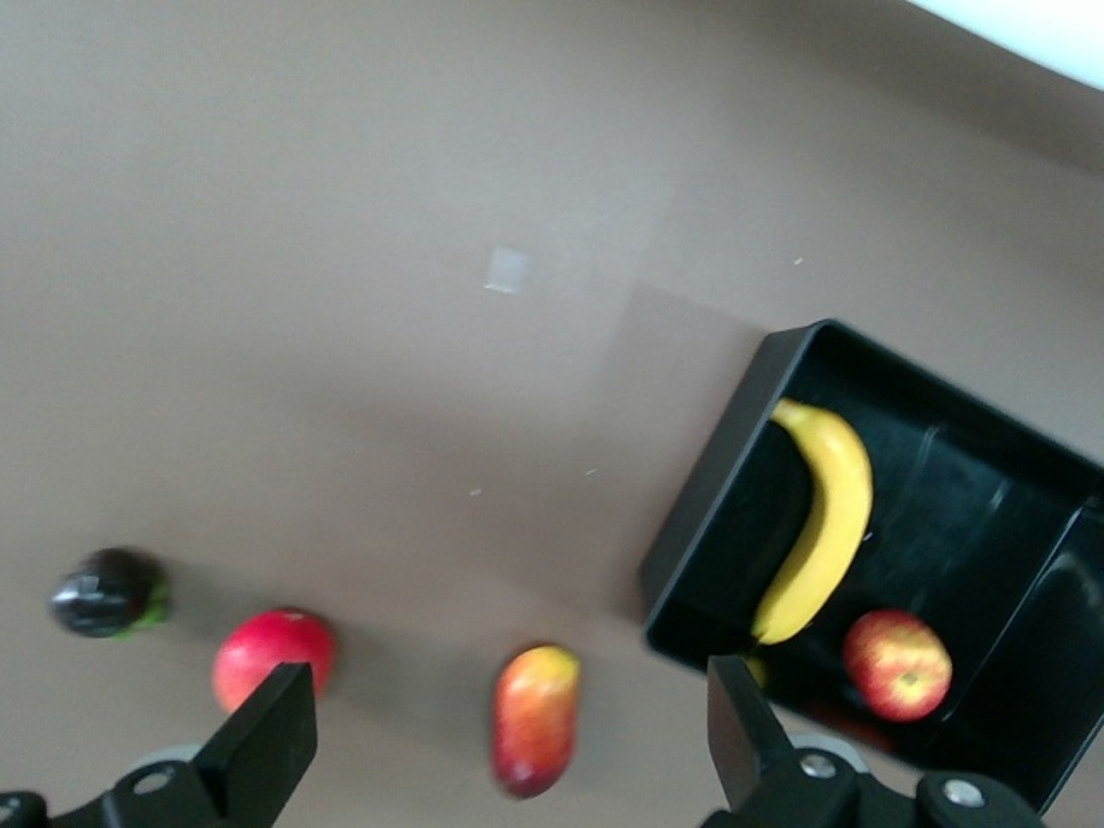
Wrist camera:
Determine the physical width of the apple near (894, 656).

69 millimetres

